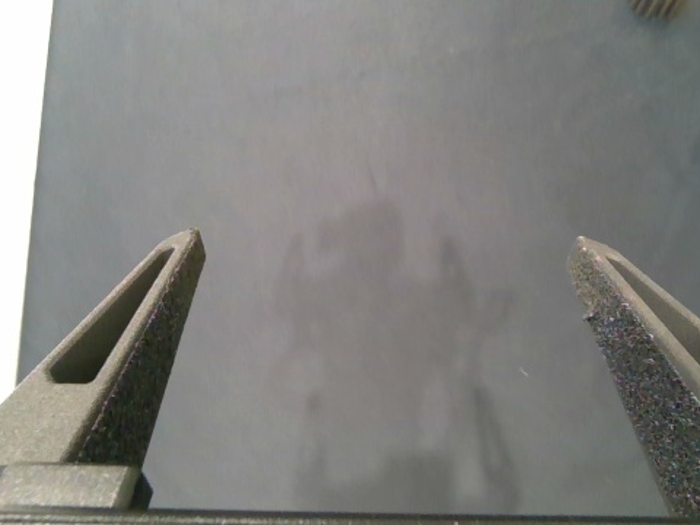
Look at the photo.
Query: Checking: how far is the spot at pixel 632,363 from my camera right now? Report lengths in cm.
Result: Roughly 9.6 cm from the viewpoint.
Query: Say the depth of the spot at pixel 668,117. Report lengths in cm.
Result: 34.5 cm or so.
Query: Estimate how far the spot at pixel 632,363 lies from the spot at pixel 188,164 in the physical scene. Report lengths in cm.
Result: Looks like 34.9 cm.
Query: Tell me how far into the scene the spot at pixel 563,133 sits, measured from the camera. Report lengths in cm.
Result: Roughly 34.9 cm from the viewpoint.
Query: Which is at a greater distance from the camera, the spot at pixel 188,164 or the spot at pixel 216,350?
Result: Probably the spot at pixel 188,164.
